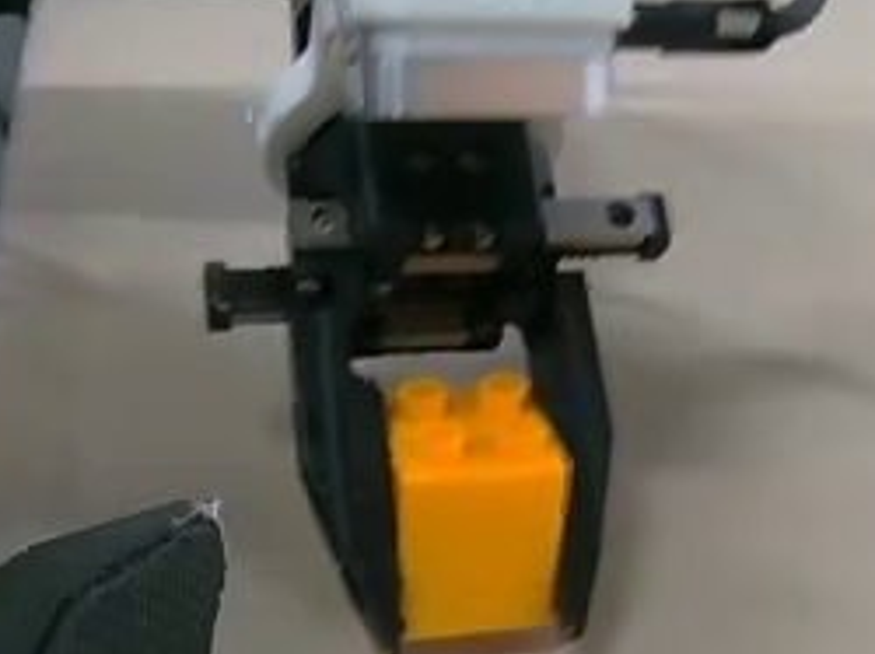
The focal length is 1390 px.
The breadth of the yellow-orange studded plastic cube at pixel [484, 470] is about 30mm.
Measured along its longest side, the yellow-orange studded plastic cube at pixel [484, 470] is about 46mm.
